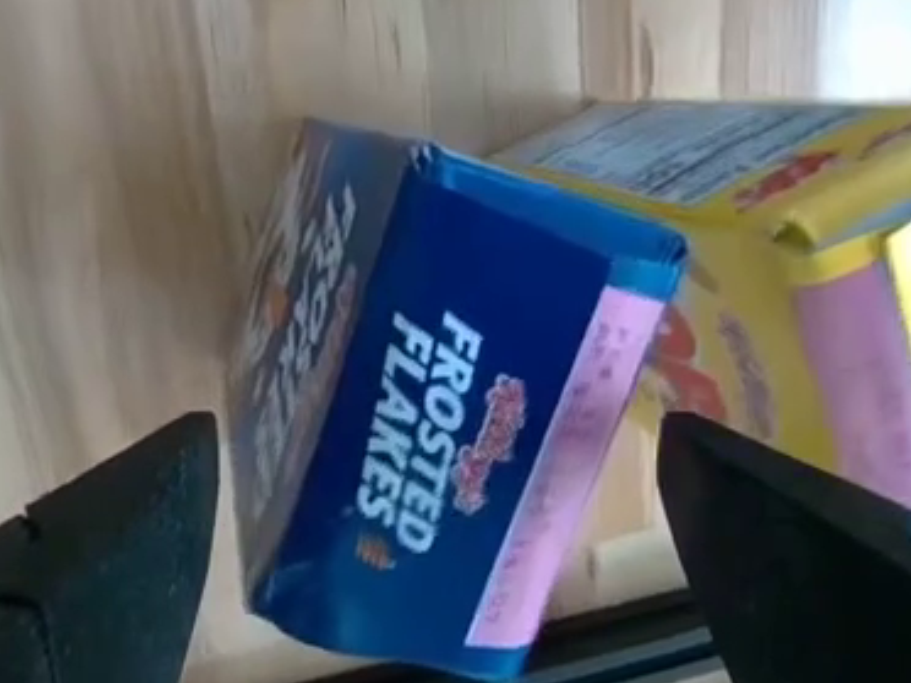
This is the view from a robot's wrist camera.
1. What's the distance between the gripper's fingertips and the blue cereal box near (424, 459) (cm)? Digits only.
1
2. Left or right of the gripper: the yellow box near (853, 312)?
right
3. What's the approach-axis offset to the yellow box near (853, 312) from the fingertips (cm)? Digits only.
1
